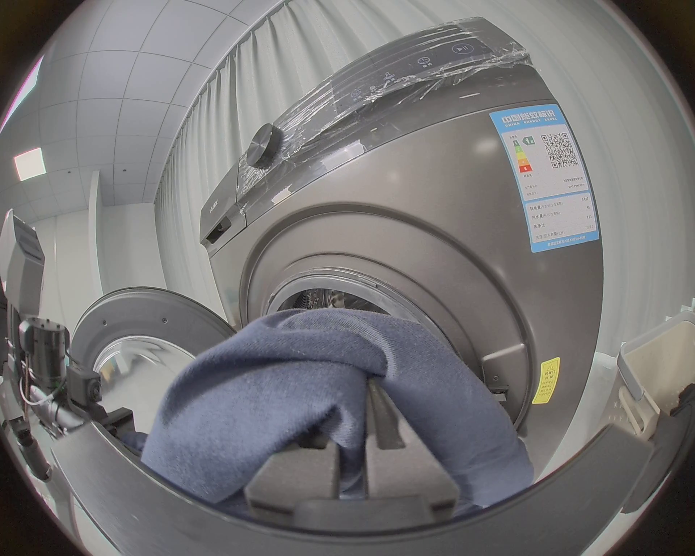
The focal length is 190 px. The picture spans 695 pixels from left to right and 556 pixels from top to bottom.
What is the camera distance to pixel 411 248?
0.156 metres

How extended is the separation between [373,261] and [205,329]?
1.021ft

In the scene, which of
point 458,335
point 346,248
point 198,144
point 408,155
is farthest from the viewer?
point 198,144

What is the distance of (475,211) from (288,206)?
187 millimetres

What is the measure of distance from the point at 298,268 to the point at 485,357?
0.747 ft

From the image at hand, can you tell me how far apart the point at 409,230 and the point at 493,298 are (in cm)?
8.9

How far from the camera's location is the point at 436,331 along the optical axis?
16.0cm

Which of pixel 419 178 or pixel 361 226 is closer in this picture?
pixel 419 178

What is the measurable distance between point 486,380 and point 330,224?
0.733 feet

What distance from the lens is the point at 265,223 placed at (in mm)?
230

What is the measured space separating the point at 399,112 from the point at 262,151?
0.513 ft

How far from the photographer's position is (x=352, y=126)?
0.141 m

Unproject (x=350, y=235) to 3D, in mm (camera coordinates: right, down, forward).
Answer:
(3, -42, 184)

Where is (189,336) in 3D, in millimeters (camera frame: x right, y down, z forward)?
(-276, 103, 259)

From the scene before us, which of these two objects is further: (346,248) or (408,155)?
(346,248)

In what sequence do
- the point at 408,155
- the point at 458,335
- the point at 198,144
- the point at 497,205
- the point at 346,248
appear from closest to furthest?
the point at 497,205
the point at 408,155
the point at 458,335
the point at 346,248
the point at 198,144

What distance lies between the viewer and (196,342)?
264 mm

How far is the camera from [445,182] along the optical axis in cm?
12.3

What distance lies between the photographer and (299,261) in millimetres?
233

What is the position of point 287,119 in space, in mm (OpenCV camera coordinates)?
(-74, -194, 182)

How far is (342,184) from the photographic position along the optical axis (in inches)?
6.48

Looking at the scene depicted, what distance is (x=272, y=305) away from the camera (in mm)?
272

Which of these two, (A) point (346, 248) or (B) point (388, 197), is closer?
(B) point (388, 197)
